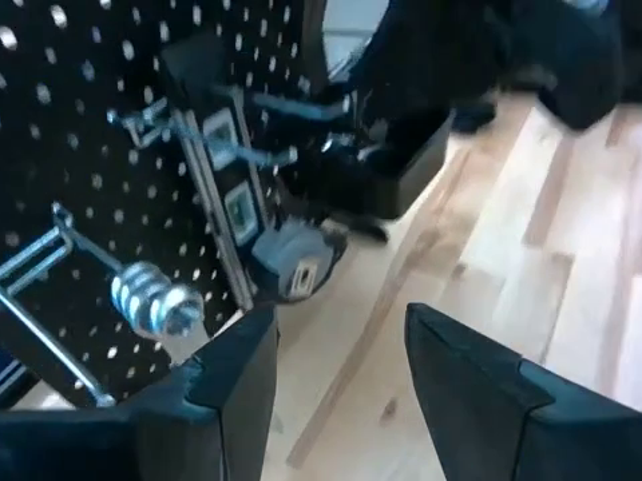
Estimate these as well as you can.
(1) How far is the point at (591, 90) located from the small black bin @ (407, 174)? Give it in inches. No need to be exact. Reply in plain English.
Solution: The real-world distance between the point at (591, 90) and the small black bin @ (407, 174) is approximately 4 inches.
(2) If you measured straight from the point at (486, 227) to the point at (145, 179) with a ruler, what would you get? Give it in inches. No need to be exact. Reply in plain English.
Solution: Measured in 3D, the distance from the point at (486, 227) to the point at (145, 179) is 12 inches.
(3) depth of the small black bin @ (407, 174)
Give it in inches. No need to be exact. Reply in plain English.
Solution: From where the picture was taken, the small black bin @ (407, 174) is about 11 inches away.
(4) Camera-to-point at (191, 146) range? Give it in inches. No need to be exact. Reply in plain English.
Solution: The distance between the lens and the point at (191, 146) is 10 inches.
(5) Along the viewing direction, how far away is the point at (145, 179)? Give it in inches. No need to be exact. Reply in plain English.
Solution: The point at (145, 179) lies at roughly 10 inches from the camera.
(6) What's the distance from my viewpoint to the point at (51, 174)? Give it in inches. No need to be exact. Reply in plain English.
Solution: The distance from the camera to the point at (51, 174) is 8 inches.
